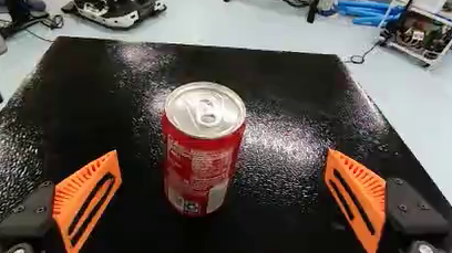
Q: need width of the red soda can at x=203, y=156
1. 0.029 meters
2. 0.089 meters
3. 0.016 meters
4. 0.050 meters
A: 4
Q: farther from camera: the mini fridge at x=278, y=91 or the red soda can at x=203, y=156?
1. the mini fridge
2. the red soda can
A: 1
